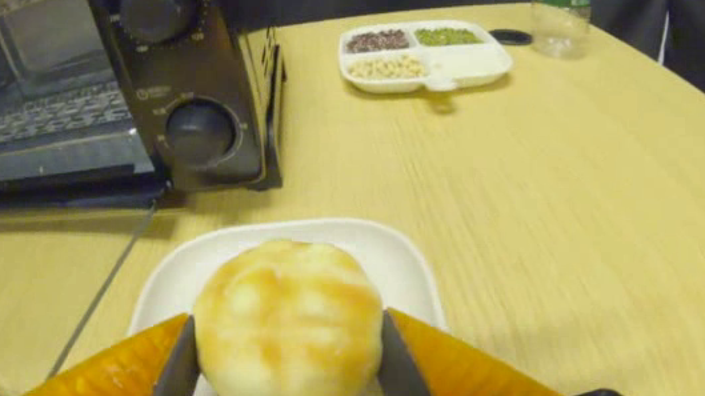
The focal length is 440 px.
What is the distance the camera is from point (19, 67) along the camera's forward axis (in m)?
0.323

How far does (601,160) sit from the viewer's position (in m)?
0.249

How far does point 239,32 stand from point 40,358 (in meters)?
0.221

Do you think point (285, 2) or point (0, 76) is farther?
point (285, 2)

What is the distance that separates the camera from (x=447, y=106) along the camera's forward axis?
320 mm

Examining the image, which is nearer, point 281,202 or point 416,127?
point 281,202

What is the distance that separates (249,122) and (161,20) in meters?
0.077

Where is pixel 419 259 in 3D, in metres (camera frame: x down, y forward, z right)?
(0.033, 0.196, 0.032)

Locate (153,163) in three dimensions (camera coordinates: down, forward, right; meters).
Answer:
(-0.021, 0.229, -0.115)

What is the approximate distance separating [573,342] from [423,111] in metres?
0.221

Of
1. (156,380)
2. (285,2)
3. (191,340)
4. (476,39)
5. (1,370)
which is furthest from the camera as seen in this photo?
(285,2)

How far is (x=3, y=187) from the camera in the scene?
232 mm

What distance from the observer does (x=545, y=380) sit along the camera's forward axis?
0.148m

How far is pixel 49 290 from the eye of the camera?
200 millimetres

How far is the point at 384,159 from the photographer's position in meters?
0.277

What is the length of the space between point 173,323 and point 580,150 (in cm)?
26.5

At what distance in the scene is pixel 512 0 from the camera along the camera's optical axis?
622mm

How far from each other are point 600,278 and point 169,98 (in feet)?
0.798

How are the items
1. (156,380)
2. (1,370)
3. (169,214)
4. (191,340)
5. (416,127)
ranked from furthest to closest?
1. (416,127)
2. (169,214)
3. (1,370)
4. (191,340)
5. (156,380)

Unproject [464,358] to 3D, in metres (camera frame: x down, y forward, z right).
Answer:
(0.054, 0.115, 0.034)

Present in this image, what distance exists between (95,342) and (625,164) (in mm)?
335

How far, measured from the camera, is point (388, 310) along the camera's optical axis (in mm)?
147

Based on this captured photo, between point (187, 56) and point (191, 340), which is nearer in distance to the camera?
point (191, 340)
